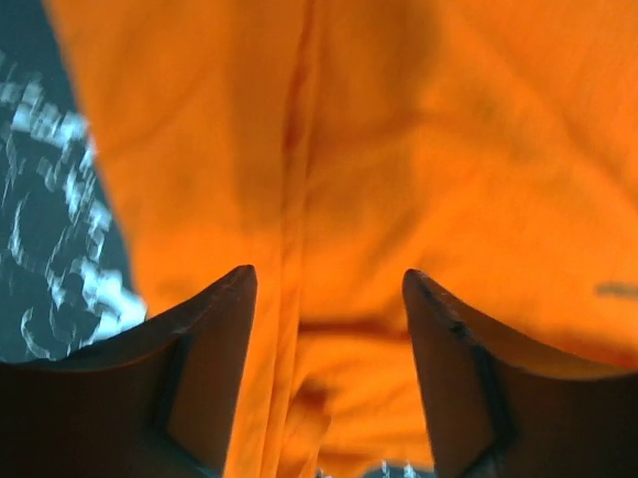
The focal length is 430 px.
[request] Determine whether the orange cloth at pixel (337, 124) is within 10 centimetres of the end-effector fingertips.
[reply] Yes
